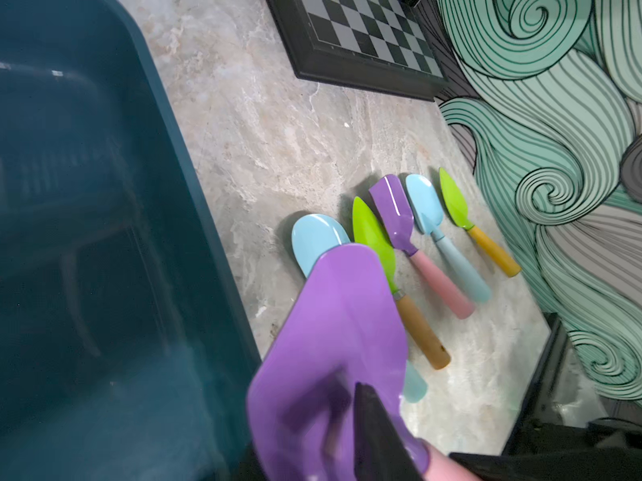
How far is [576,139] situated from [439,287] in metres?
0.42

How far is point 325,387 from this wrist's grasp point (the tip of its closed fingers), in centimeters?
0.3

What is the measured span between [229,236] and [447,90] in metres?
0.62

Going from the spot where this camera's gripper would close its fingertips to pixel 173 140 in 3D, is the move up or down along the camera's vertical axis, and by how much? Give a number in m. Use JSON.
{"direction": "up", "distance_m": 0.106}

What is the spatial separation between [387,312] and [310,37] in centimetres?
33.0

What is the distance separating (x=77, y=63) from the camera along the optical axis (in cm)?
19.9

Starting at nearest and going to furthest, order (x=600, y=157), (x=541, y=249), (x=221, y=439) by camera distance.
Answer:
1. (x=221, y=439)
2. (x=600, y=157)
3. (x=541, y=249)

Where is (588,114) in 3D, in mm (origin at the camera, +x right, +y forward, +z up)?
(472, 469, 207)

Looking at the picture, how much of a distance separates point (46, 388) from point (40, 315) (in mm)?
37

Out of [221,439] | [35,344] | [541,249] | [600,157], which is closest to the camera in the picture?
[35,344]

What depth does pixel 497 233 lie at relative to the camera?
0.54 meters

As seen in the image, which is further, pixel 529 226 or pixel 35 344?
pixel 529 226

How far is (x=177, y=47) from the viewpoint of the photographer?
0.868 ft

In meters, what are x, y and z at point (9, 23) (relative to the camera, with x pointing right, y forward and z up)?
(-0.191, 0.169, 0.125)

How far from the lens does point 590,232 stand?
507 mm

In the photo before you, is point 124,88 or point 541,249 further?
point 541,249

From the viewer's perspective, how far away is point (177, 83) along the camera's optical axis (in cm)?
25.1

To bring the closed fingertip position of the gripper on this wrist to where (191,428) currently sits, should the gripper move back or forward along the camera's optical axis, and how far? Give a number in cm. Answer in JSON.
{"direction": "forward", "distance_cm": 7.9}

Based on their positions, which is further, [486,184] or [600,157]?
[486,184]

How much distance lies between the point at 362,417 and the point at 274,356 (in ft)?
0.10

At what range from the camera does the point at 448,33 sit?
587 millimetres

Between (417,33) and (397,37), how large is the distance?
0.327 ft

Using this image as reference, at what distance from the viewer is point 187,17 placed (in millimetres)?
283

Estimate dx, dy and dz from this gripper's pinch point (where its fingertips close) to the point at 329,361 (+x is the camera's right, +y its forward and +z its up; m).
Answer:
(0.002, 0.004, 0.010)

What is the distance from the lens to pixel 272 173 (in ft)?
0.90

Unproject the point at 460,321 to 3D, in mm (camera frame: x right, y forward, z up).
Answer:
(195, 374, -107)

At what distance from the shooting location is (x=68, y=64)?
197 millimetres
